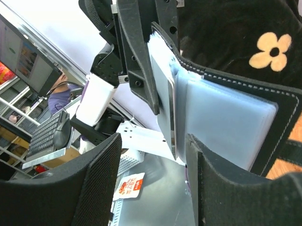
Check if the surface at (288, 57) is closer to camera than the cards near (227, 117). No.
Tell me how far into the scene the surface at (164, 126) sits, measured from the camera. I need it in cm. Approximately 18.6 cm.
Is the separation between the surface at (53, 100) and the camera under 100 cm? No.
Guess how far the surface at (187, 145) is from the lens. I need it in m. Approximately 0.134 m.
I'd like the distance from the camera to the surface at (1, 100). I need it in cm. Approximately 377.2 cm.
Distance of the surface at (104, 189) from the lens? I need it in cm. Approximately 10.6 cm.
